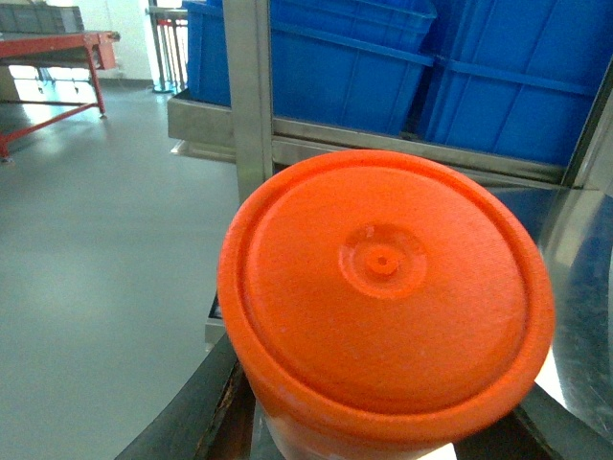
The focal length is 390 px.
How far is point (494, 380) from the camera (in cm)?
5.9
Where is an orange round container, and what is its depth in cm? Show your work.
Pixel: (386, 299)
Endpoints: (240, 362), (528, 235)
Span in the image = √((528 - 240)² + (362 - 235)²) = 315 px
True span ≈ 5.3 cm
Depth = focal length × true span / span in the image = 390 × 5.3 / 315 = 6.6 cm
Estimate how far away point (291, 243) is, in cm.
6.4
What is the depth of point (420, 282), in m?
0.063
